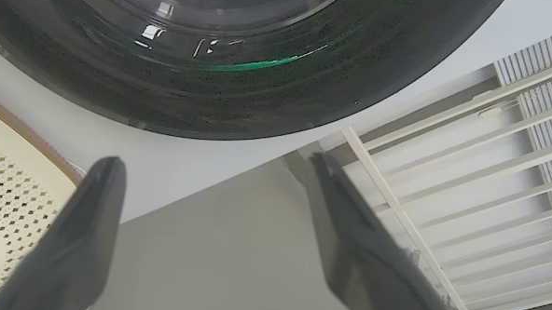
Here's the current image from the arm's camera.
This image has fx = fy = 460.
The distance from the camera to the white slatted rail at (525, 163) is 68.4 inches.
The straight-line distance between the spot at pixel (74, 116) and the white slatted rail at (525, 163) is 66.0 inches.
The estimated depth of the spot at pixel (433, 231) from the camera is 79.1 inches.
